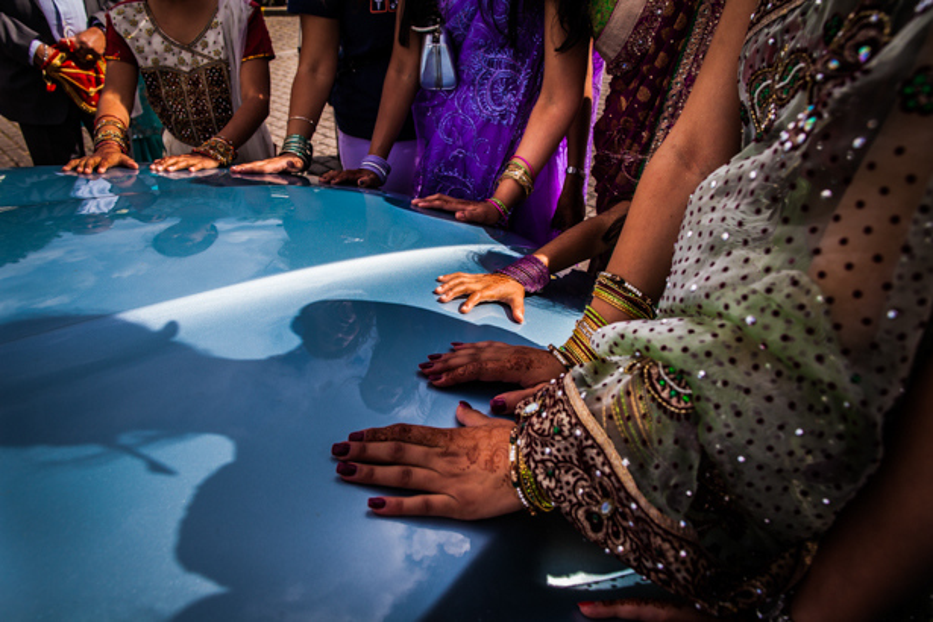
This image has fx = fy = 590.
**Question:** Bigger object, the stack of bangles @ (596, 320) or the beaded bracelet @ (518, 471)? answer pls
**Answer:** In real life, the stack of bangles.

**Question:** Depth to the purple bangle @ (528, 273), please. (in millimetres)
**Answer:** Looks like 691 millimetres.

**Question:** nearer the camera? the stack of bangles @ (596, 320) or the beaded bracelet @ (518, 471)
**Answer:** Should be the beaded bracelet.

